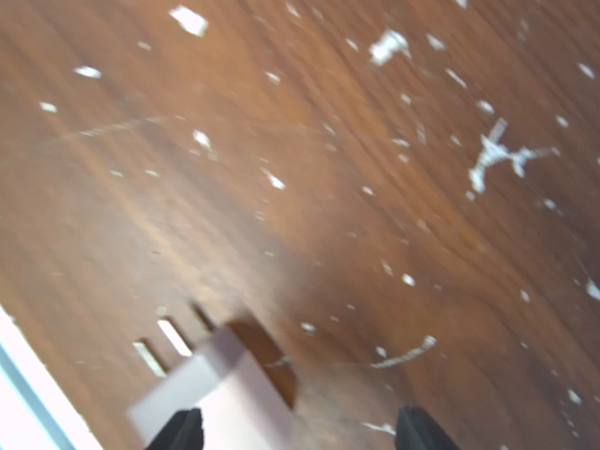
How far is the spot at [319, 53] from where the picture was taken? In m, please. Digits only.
0.148
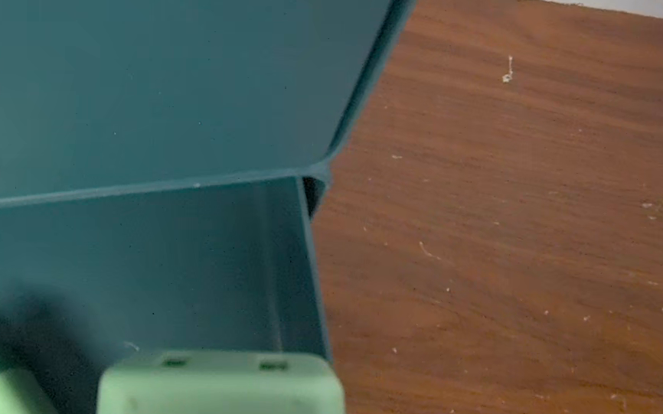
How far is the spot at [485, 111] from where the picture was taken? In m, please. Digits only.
0.344
